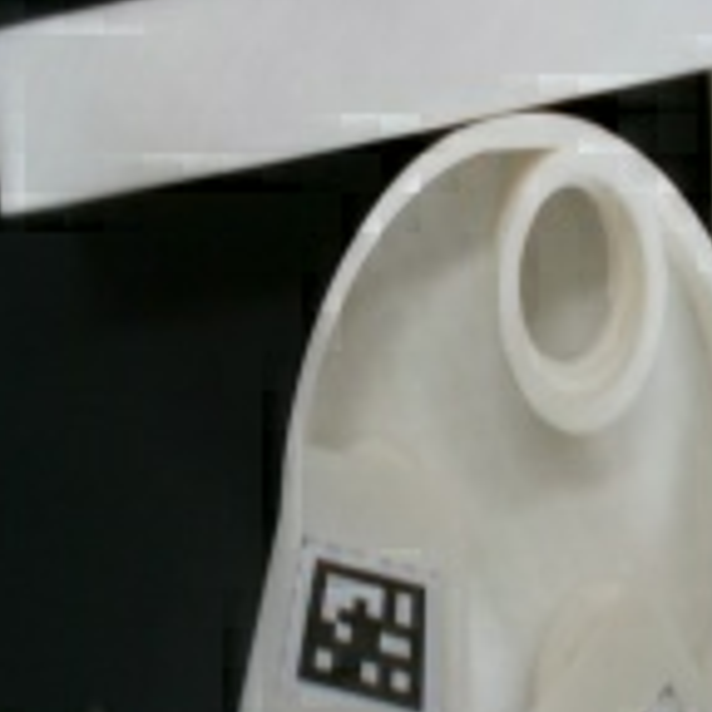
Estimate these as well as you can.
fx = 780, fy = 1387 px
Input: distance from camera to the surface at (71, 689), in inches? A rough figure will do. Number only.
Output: 8
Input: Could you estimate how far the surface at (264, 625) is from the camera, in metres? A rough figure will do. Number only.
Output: 0.13
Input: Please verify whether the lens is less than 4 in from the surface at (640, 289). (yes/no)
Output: No
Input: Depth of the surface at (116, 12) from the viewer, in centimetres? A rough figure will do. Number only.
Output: 16
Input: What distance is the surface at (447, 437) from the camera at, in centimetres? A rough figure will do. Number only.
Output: 18
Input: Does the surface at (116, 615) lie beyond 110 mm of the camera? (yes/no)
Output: Yes
